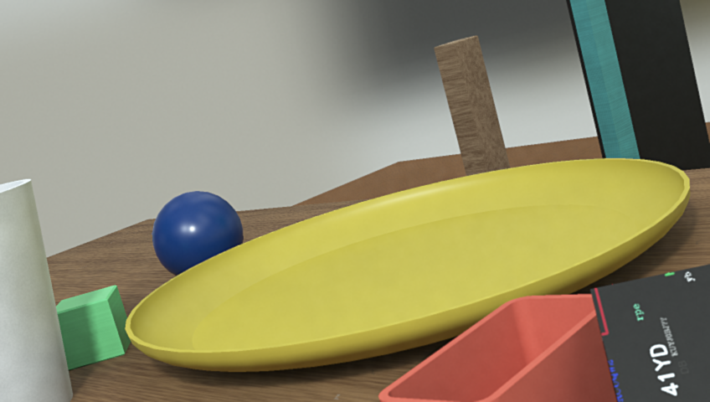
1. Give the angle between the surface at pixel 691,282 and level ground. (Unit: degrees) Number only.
34
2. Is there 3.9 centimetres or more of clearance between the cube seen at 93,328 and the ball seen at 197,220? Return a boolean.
true
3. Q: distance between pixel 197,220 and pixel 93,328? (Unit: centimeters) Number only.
11.9
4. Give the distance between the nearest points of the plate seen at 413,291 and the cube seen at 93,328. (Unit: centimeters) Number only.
1.3
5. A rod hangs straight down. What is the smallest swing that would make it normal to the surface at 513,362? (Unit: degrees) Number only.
90
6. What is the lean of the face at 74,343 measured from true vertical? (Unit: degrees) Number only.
0
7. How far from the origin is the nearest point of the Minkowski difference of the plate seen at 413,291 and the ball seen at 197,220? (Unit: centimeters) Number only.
2.2
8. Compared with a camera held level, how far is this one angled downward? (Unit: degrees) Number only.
9
